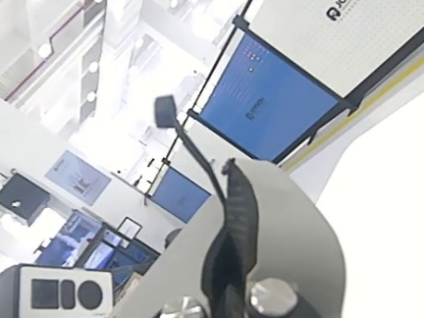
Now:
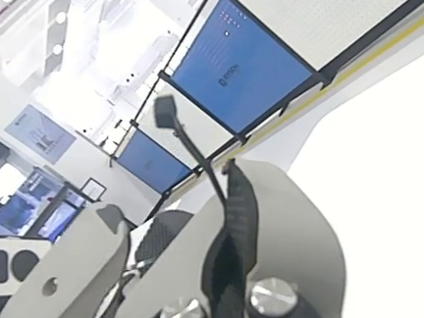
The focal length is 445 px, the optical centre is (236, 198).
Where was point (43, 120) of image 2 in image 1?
[80, 164]
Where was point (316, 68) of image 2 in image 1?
[342, 95]
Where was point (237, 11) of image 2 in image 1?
[259, 47]
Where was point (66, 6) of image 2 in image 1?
[97, 56]
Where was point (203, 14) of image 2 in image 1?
[227, 52]
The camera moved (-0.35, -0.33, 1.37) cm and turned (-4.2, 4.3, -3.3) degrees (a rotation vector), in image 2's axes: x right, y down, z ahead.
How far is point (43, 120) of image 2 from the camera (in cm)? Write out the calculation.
Match in image 1: (80, 164)
Lens distortion: small
Without the rotation = (80, 164) rotated by (4.2, -4.3, 3.3) degrees = (43, 119)
Disparity in y = 119 − 120 = -1 px, too small to triangulate
Depth by eye ≈ 466.6 cm
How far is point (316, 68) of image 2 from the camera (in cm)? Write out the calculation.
Match in image 1: (342, 95)
Lens distortion: small
Without the rotation = (342, 95) rotated by (4.2, -4.3, 3.3) degrees = (316, 67)
Disparity in y = 67 − 68 = -1 px, too small to triangulate
Depth by eye ≈ 293.3 cm
